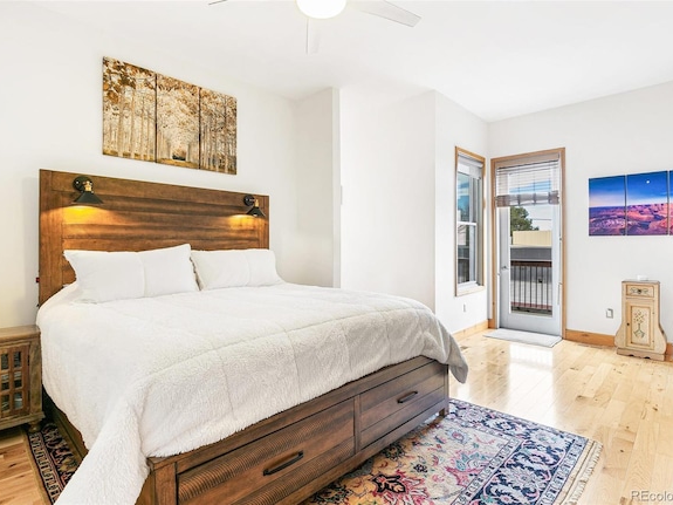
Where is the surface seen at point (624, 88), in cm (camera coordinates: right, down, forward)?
(314, -179, 411)

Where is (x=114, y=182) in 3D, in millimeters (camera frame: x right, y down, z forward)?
(-1740, -550, 2891)

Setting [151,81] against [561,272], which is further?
[561,272]

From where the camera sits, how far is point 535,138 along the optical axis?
4834 mm

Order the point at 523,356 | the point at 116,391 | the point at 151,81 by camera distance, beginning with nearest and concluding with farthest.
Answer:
the point at 116,391, the point at 151,81, the point at 523,356

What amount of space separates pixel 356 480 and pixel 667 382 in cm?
302

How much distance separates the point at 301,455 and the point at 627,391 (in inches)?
112

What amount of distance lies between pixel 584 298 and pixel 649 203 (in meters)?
1.23

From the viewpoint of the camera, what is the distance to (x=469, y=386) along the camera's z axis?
3.13 metres

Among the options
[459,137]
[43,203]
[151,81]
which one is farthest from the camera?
[459,137]

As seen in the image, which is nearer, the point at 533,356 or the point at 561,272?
the point at 533,356

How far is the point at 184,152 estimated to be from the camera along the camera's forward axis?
337cm

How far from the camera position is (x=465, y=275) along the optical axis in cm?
490

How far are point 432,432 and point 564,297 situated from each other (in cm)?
325

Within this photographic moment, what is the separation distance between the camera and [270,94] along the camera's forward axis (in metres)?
4.10

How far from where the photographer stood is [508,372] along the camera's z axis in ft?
11.3

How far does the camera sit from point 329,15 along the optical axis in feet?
6.88

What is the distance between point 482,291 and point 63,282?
4601mm

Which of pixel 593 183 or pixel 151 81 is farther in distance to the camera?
pixel 593 183

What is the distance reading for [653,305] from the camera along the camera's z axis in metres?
3.84

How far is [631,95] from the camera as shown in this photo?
4.16m

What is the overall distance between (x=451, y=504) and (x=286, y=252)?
9.78 feet

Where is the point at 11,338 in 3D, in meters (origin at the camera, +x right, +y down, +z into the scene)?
(-1.94, 0.51, 2.20)
